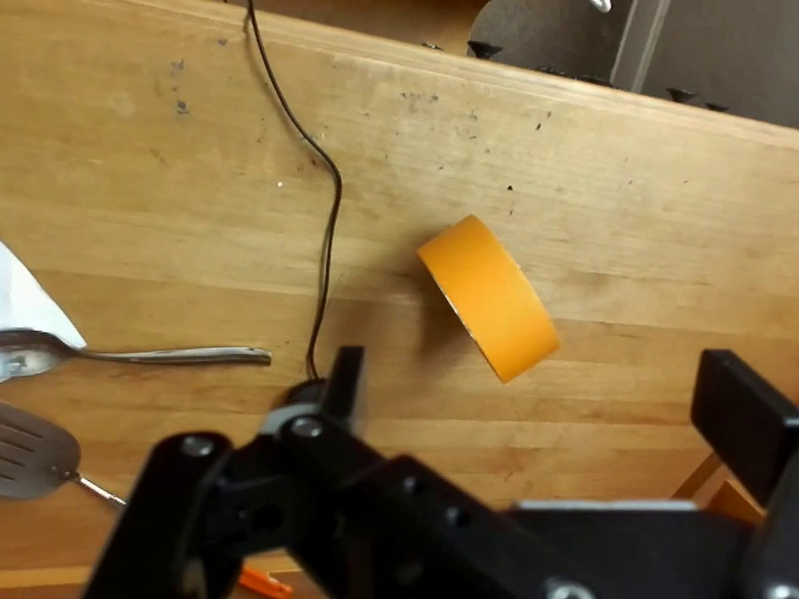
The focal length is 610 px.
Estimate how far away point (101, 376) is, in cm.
45.9
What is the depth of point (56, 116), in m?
0.381
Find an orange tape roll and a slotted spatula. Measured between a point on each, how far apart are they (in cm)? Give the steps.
Orange tape roll: pixel (490, 300), depth ≈ 40.4 cm
Slotted spatula: pixel (10, 450), depth ≈ 44.7 cm
Offset across the image ≈ 36.3 cm
Depth offset = 44.7 - 40.4 = 4.3 cm
Straight-line distance = sqrt(offset across the image^2 + depth offset^2) = sqrt(36.3^2 + 4.3^2) = 36.6 cm
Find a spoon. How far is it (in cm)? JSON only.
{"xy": [160, 357], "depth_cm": 45.9}
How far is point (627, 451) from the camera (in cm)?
64.1
